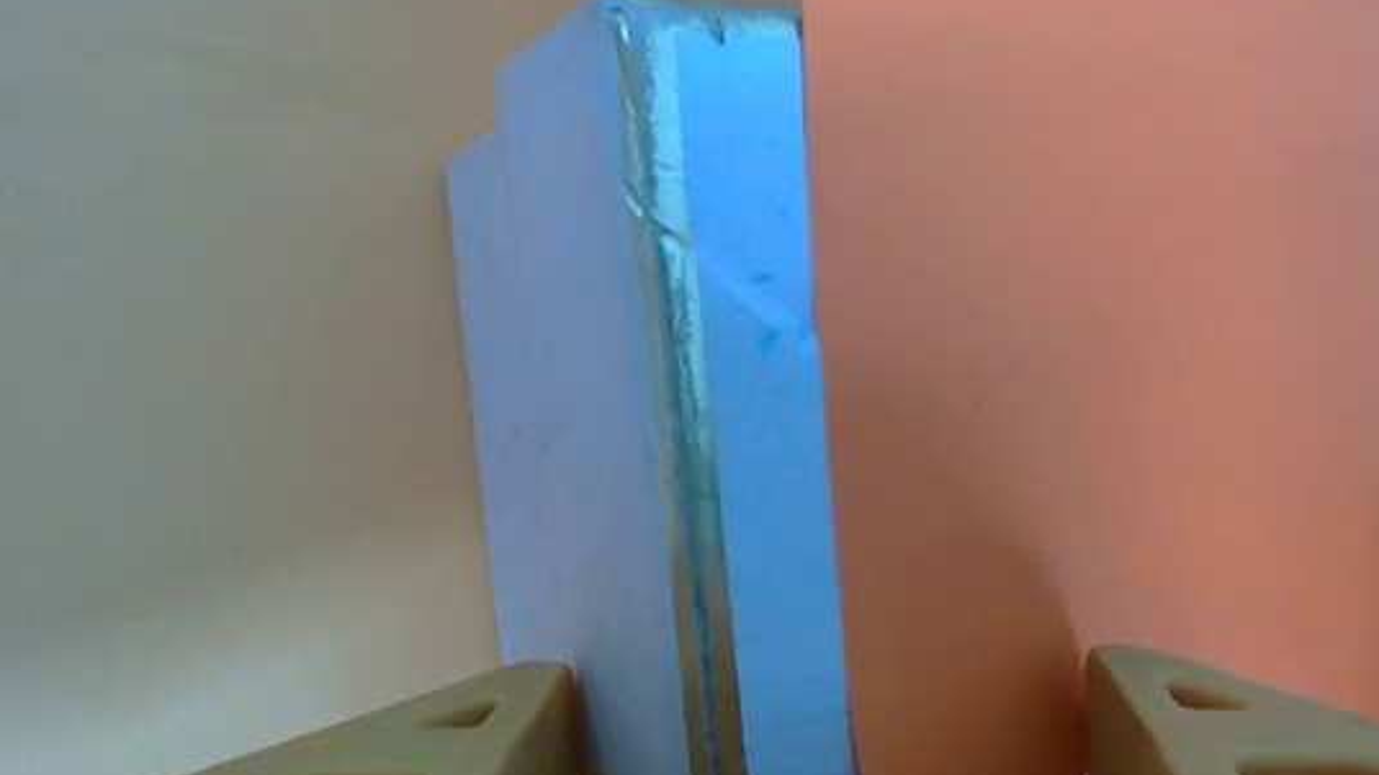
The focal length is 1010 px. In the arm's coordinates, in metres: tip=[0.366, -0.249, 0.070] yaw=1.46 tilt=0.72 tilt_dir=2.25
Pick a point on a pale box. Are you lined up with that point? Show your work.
Pale box: pixel (747, 498)
Going straight down, the gripper lands at: (821, 699)
Gap right in the picture ≈ -0.018 m
Gap up in the picture ≈ 0.022 m
Picture right, in the arm's axes = (cos(yaw), sin(yaw)) = (cos(1.46), sin(1.46)) = (0.111, 0.994)
Picture up, in the arm's axes = (-sin(yaw), cos(yaw)) = (-0.994, 0.111)
Move = gap right × picture right + gap up × picture up = -0.018 × (0.111, 0.994) + 0.022 × (-0.994, 0.111) = (-0.024, -0.015) m
New position = tip + move = (0.366, -0.249) + (-0.024, -0.015) = (0.342, -0.264) m
Distance to move = √((-0.024)² + (-0.015)²) = 0.028 m
Lined up (within 0.02 m)? 0.028 ≥ 0.02, so no
